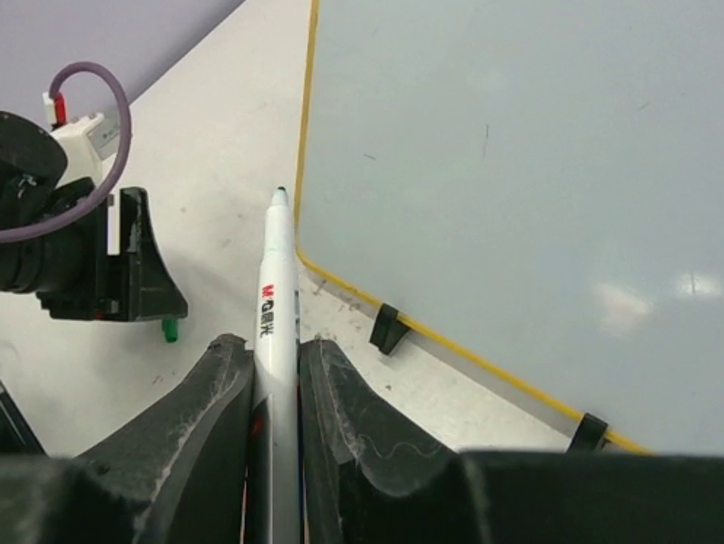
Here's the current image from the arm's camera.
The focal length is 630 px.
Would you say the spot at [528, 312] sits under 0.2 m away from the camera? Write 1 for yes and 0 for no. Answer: 0
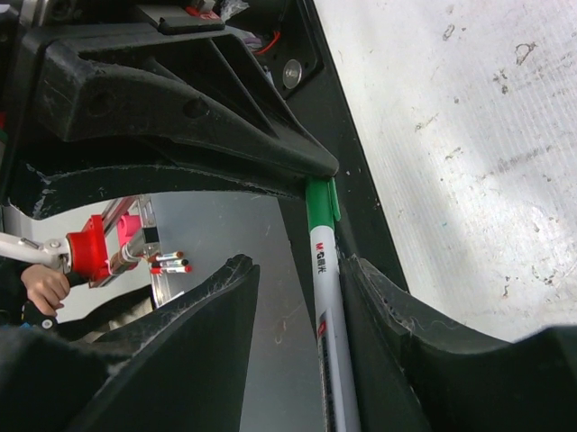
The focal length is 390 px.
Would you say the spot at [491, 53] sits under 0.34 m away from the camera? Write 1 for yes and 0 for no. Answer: 1
